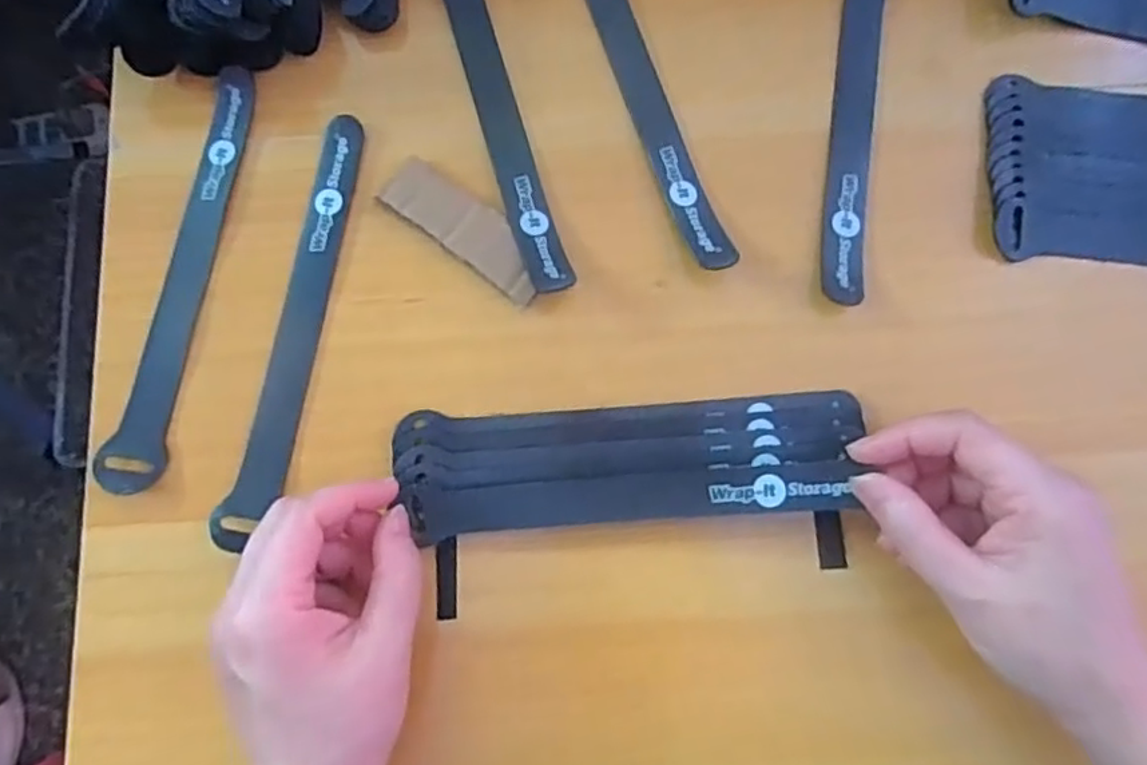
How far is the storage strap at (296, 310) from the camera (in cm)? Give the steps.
Opposite edges: (360, 121), (232, 554)
Physical span ≈ 20.5 cm
Span in pixels = √((360 − 232)² + (554 − 121)²) = 452 px
Focal length ≈ 760 px
Depth = focal length × physical span / span in pixels = 760 × 20.5 / 452 = 34.5 cm
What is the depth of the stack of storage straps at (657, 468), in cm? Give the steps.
Opposite edges: (393, 459), (864, 436)
Physical span ≈ 19.9 cm
Span in pixels = √((864 − 393)² + (459 − 436)²) = 472 px
Depth = focal length × physical span / span in pixels = 760 × 19.9 / 472 = 32.0 cm
